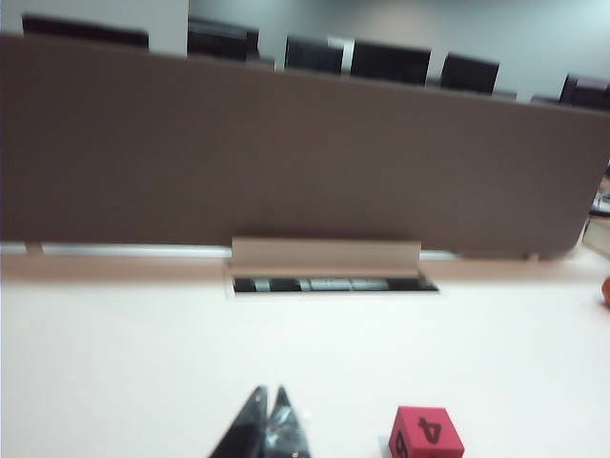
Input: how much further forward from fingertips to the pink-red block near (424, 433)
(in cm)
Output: 19.9cm
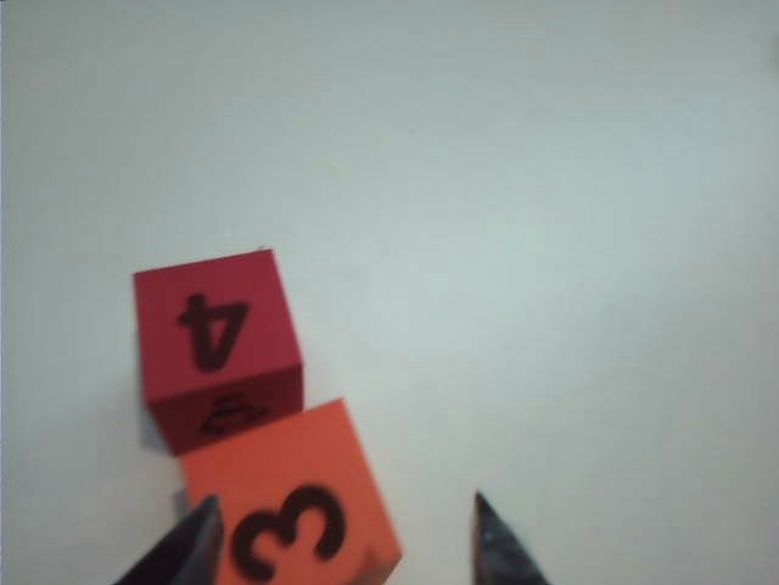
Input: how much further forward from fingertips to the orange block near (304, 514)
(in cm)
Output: 4.2cm
